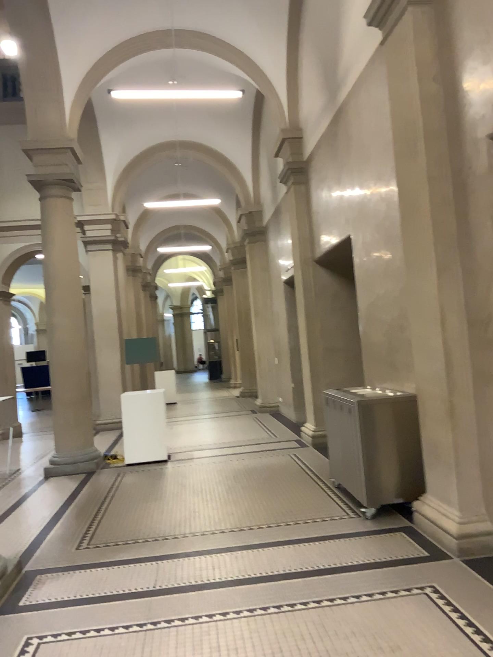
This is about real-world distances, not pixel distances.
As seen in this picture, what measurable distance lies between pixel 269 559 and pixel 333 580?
580 mm

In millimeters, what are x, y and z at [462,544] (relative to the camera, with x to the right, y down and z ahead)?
(1478, 1519, 3736)

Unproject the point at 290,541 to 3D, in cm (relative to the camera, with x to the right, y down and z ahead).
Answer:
(35, 171, 425)

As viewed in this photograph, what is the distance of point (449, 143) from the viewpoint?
150 inches

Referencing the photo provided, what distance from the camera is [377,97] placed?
16.2 feet

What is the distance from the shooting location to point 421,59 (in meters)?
3.97

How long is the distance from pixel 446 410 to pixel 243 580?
1.84m

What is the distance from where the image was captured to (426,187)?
157 inches

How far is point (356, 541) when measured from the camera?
416cm

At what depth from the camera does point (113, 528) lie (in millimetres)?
4738

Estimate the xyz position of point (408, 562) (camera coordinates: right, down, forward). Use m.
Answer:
(1.10, 1.63, 3.70)

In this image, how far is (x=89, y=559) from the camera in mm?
4152

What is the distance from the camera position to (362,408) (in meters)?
4.77

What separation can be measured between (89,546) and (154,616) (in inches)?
53.5

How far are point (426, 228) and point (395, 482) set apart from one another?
6.79 feet

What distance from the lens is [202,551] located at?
164 inches

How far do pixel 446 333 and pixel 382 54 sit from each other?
7.81 ft
